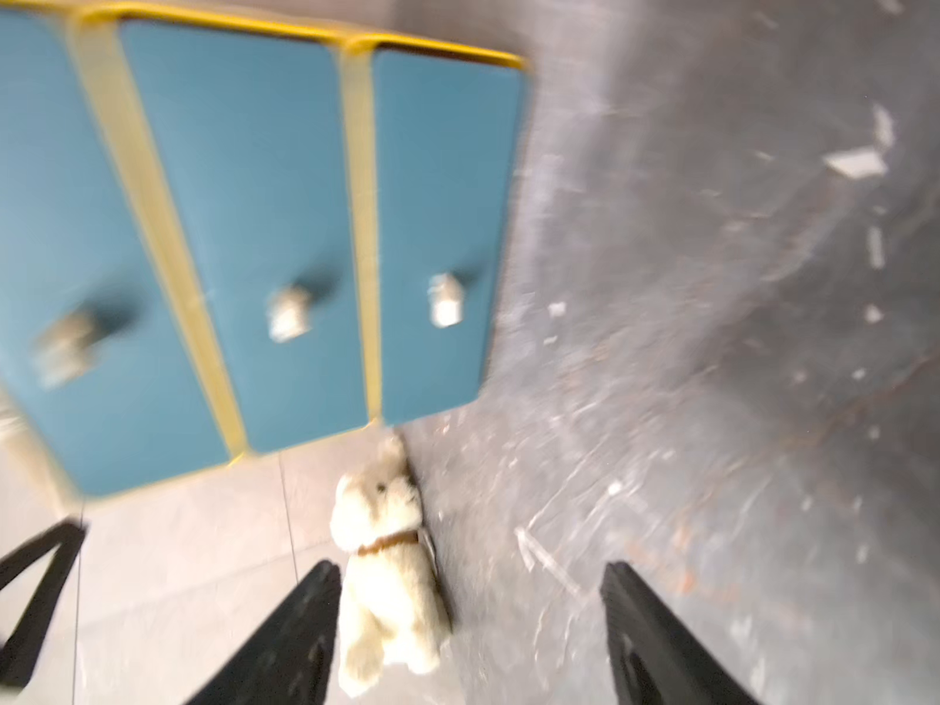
**Question:** Right or left: which way to slide the gripper toward the drawer at <36, 241>?
**Answer:** left

**Question:** How far past the fingertips, in the pointing direction, is the drawer at <36, 241> in mm? Digits only.
**Answer:** 68

**Question:** My hand camera: how far up or down to the drawer at <36, 241> from my aim in mm?
**Answer:** up: 61

